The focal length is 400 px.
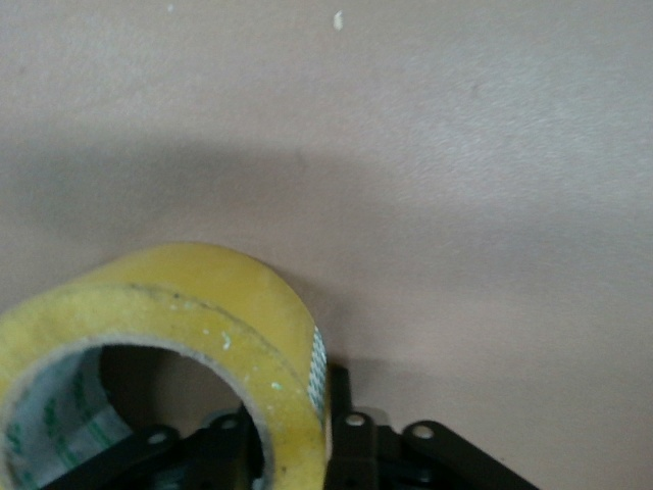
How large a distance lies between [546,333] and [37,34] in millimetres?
200

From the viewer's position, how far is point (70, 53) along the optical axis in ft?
0.41

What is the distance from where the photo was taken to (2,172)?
0.13m

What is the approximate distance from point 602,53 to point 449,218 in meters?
0.07

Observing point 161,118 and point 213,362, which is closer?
point 213,362

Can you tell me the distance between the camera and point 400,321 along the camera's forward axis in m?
0.14

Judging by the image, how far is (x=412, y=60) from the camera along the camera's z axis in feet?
0.41

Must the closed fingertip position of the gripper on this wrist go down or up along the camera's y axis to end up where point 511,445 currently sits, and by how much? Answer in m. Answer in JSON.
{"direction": "down", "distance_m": 0.019}

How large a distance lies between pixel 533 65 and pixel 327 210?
3.20 inches

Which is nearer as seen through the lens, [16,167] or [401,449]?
[401,449]

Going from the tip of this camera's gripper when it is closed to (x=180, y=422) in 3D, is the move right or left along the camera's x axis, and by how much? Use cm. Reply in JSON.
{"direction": "left", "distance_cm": 5.0}

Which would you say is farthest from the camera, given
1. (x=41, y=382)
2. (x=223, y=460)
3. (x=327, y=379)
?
(x=327, y=379)

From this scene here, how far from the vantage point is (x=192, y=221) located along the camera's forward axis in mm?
136

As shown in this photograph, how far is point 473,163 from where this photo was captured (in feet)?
0.43

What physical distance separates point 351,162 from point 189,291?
66 millimetres

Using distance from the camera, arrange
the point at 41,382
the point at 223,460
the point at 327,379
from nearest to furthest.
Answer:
the point at 223,460 → the point at 41,382 → the point at 327,379

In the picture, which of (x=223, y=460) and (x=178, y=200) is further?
(x=178, y=200)

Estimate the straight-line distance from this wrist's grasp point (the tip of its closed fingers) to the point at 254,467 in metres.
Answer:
0.04

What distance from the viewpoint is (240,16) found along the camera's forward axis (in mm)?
123

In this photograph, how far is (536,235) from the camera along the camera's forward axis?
0.451ft

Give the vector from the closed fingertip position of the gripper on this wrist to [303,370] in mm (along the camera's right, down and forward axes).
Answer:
(3, -24, -50)

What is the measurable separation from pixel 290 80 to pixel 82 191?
80mm

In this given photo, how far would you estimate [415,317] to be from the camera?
0.472ft

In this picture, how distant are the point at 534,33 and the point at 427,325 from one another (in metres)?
0.10

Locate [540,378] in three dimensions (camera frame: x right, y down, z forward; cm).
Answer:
(8.0, 5.0, 14.8)

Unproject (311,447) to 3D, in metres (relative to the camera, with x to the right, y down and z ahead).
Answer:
(-0.005, 0.057, 0.111)

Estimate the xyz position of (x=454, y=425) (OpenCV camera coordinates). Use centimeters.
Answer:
(4.9, 7.0, 15.4)
